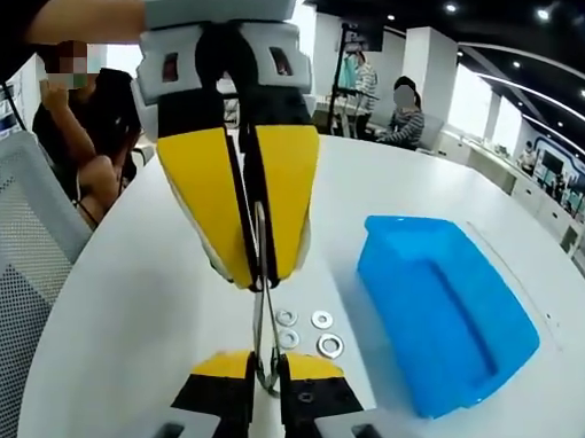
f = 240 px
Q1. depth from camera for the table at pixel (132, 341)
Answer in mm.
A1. 123

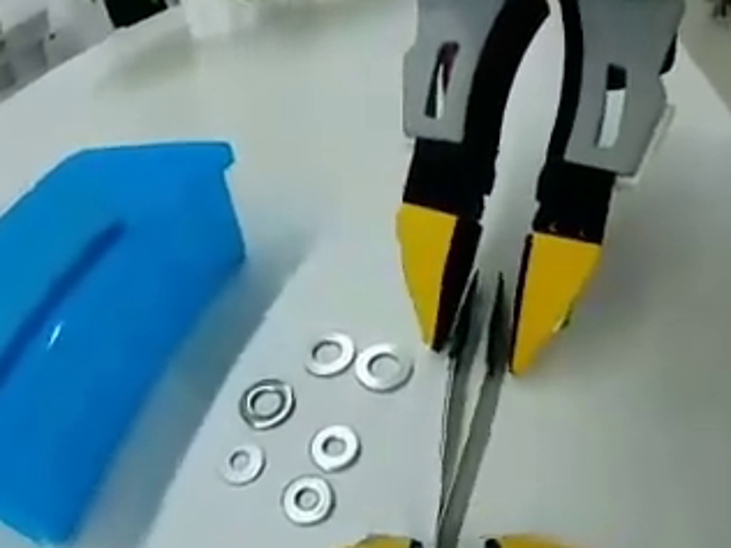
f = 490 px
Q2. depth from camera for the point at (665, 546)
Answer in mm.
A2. 100

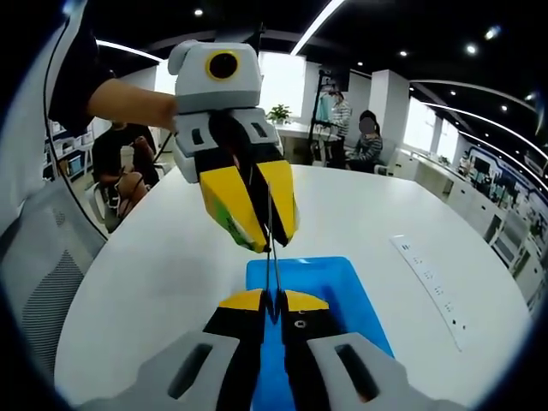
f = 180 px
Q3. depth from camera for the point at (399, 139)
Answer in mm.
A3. 3168

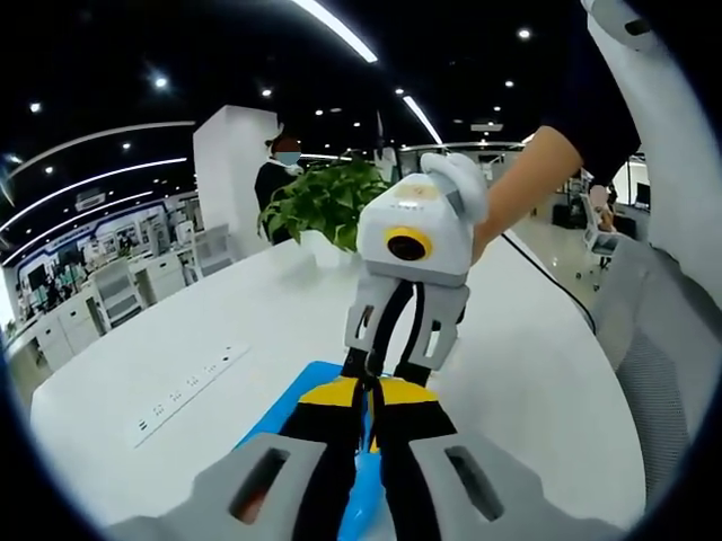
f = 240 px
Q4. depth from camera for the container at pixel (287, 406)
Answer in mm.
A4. 195

